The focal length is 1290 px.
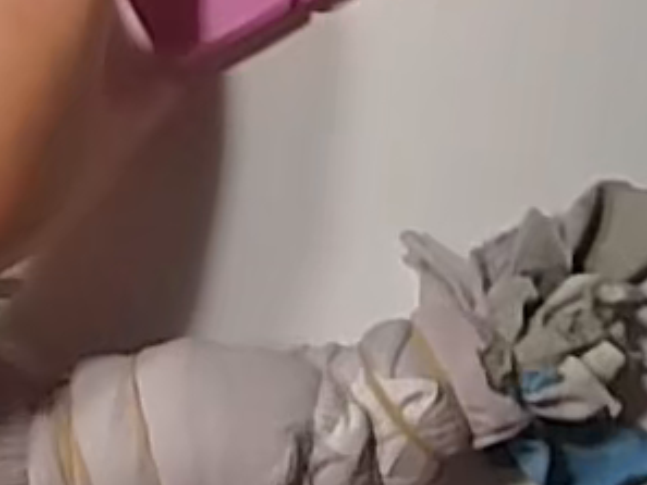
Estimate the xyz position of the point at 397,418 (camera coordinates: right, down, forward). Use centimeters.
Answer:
(2.0, 4.7, 34.2)

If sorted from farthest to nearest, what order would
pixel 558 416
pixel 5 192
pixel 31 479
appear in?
1. pixel 558 416
2. pixel 31 479
3. pixel 5 192

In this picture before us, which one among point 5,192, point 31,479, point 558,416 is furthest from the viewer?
point 558,416

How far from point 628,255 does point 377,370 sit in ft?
0.313

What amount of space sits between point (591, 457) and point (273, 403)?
0.353 feet

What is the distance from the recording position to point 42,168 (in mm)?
306

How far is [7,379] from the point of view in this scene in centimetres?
33.9

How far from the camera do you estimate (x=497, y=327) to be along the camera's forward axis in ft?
1.174

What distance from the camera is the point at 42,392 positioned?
1.124ft

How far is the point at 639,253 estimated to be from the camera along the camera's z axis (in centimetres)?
39.2

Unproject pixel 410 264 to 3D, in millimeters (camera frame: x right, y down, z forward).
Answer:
(26, 7, 386)

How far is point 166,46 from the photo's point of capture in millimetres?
387

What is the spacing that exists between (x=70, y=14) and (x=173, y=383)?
0.325ft

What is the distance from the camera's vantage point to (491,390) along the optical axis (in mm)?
346

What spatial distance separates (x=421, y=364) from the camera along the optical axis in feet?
1.140

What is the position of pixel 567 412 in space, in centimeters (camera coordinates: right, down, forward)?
(6.9, 4.8, 36.3)

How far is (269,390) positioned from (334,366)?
0.022 meters

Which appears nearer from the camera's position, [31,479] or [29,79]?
[29,79]

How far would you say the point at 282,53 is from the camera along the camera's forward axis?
1.300 feet

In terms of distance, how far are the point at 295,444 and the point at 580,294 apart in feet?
0.304

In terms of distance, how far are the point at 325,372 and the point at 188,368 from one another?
3.7 cm

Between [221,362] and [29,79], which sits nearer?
[29,79]

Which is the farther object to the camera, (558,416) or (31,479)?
(558,416)
